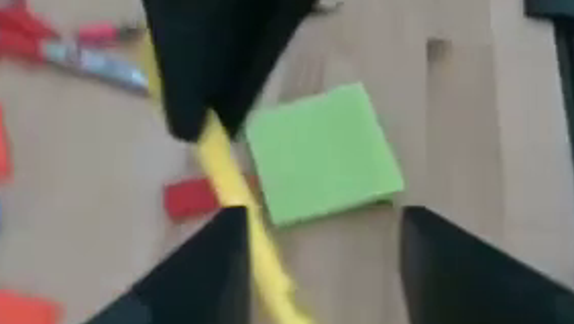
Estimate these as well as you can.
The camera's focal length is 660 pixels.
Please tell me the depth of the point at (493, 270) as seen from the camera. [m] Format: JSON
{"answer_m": 0.082}
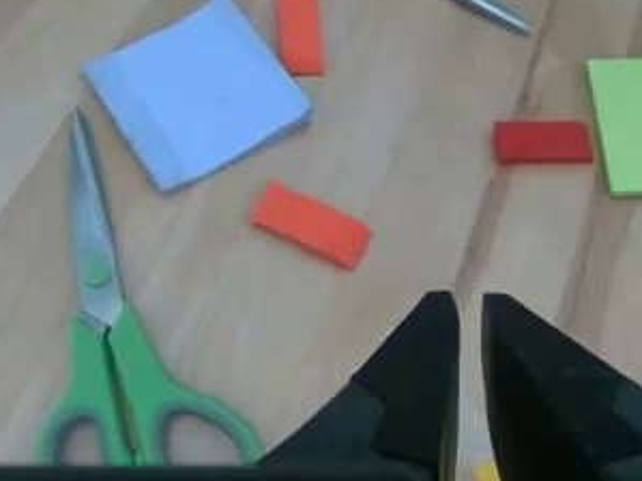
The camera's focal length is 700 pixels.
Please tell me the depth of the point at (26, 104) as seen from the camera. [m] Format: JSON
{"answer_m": 0.324}
